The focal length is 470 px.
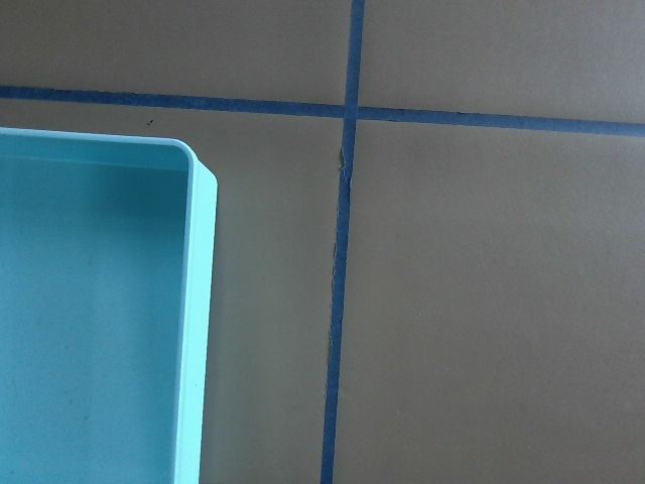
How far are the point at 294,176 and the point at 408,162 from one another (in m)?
0.09

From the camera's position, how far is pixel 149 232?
37.8cm

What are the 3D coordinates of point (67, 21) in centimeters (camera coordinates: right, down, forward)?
(-20.7, -17.6, 37.4)

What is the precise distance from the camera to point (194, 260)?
317 mm

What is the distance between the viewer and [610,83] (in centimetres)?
37.6

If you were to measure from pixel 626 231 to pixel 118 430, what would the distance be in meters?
0.45

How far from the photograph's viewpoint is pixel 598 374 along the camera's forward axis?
1.273 feet

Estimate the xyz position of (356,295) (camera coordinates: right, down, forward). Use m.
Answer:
(0.027, 0.046, 0.385)

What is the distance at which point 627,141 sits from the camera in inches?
14.90

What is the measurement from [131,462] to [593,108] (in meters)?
0.48

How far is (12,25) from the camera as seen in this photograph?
0.37m

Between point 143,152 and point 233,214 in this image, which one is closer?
point 143,152

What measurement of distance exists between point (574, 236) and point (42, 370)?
45.1 centimetres

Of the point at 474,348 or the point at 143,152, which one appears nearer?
the point at 143,152

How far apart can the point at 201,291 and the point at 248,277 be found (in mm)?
47

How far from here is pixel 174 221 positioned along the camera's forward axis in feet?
1.24

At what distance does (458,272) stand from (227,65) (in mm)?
252

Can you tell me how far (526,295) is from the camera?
0.39 metres

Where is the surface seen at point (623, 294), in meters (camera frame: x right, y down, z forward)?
(0.248, 0.045, 0.385)

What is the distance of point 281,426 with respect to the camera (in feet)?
1.28
